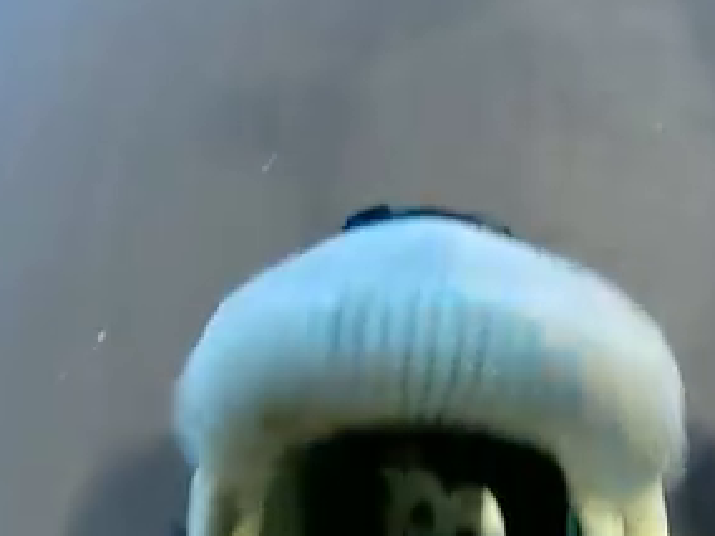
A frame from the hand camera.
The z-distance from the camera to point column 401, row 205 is 162 mm.
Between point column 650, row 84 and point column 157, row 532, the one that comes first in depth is point column 157, row 532.
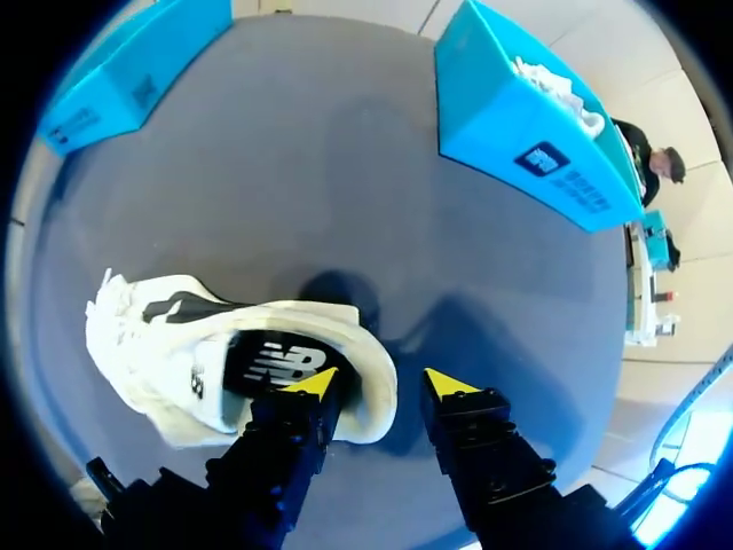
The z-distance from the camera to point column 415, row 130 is 243 mm.
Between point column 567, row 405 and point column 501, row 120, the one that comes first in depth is point column 501, row 120.
